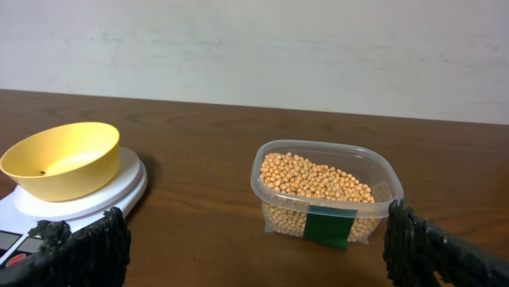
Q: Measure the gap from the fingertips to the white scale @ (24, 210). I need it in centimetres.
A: About 31.6 centimeters.
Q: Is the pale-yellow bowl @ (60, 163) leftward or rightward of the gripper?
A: Left.
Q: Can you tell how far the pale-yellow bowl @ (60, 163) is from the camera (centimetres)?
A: About 32.3 centimeters.
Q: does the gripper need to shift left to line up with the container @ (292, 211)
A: No.
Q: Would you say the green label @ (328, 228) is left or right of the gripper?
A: Right.
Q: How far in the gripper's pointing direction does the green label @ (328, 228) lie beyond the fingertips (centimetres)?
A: About 13.3 centimeters.
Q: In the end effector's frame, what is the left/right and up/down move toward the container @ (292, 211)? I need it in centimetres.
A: 3.9 centimeters right; 9.9 centimeters down.
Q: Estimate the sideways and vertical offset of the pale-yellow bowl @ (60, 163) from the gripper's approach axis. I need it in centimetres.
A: 24.4 centimeters left; 8.7 centimeters down.
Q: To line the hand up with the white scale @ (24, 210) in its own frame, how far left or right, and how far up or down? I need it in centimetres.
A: 25.2 centimeters left; 11.4 centimeters down.
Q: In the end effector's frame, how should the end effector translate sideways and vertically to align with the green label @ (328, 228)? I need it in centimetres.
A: 7.7 centimeters right; 11.9 centimeters down.
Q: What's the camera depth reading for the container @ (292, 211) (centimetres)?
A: About 25.8 centimeters.
